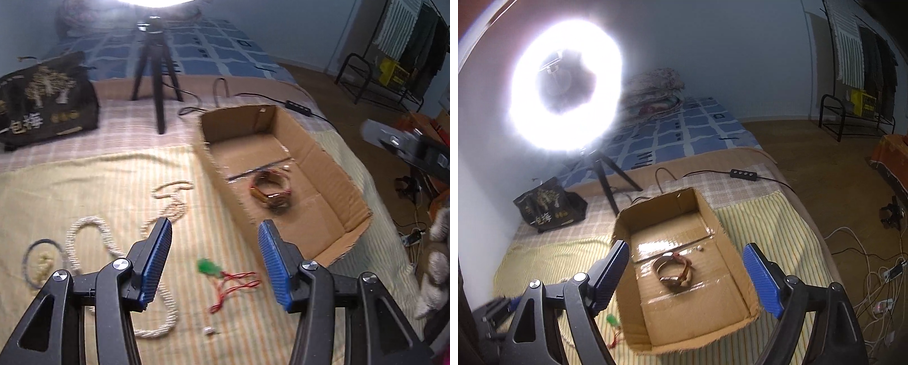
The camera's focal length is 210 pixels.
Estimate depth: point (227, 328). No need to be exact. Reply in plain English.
The distance from the camera to point (227, 328) is 198 mm.

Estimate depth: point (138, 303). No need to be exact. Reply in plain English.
The distance from the camera to point (138, 303) is 63 mm.

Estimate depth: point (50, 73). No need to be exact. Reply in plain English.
The distance from the camera to point (50, 73) is 215 mm.

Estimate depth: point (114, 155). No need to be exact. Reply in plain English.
The distance from the camera to point (114, 155) is 294 mm.

